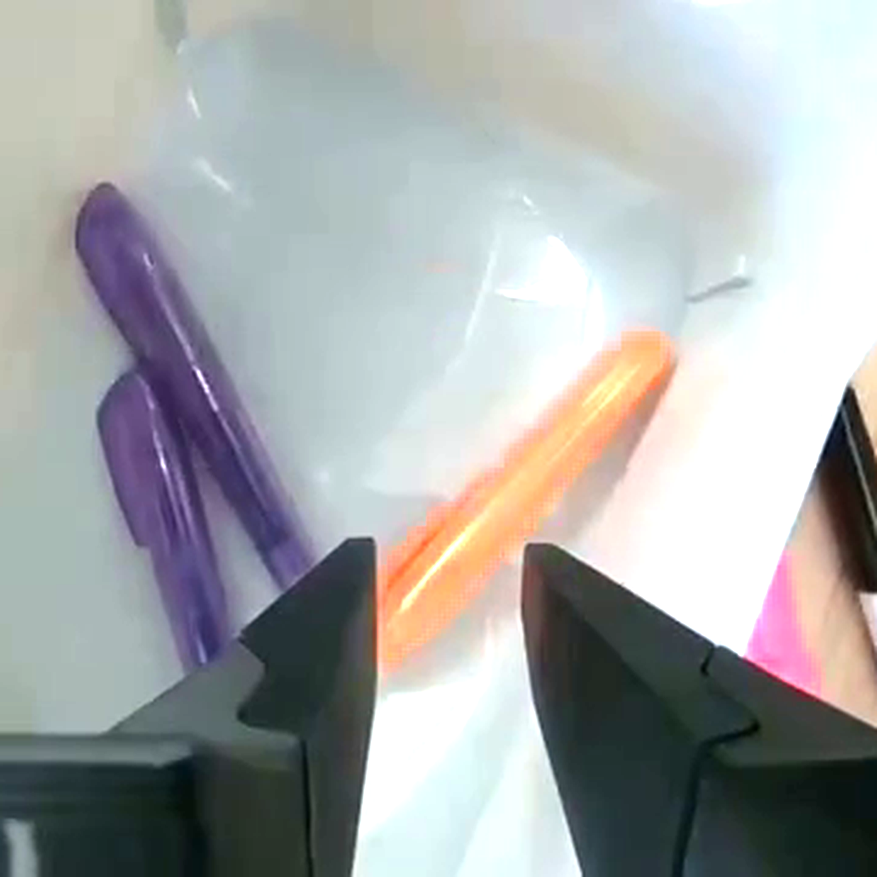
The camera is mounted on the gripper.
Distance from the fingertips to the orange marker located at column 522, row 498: 4.8 cm.
